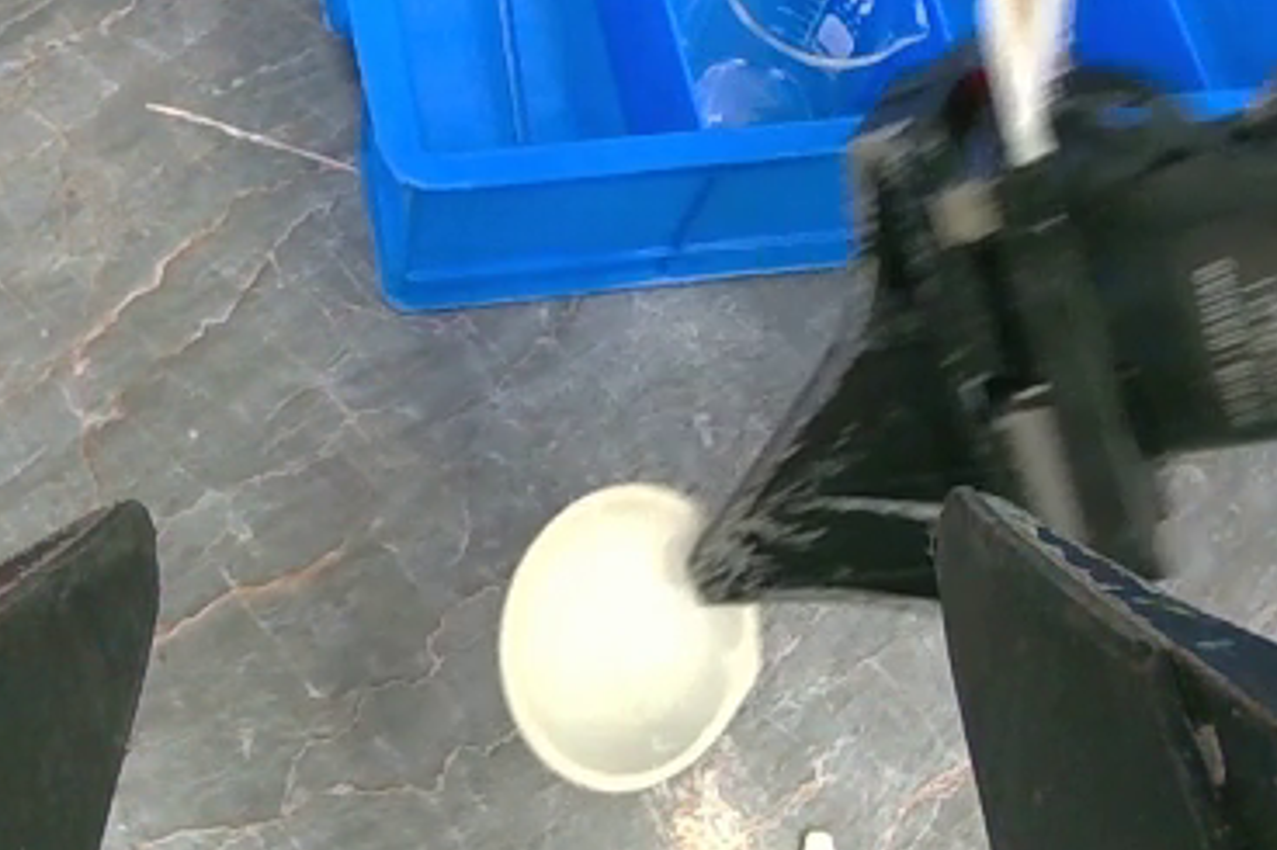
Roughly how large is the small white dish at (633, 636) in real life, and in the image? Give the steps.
Physical size ≈ 6.0 cm
Opposite edges: (551, 522), (693, 765)
Size in the image = √((693 - 551)² + (765 - 522)²) = 281 px
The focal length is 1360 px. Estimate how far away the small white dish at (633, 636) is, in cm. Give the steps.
Depth = focal length × physical size / size in the image = 1360 × 6.0 / 281 = 29.0 cm
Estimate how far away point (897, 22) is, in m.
0.41
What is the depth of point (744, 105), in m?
0.44
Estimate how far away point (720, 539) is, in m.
0.29
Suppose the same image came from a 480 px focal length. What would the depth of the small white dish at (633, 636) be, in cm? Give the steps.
Depth = focal length × physical size / size in the image = 480 × 6.0 / 281 = 10.2 cm
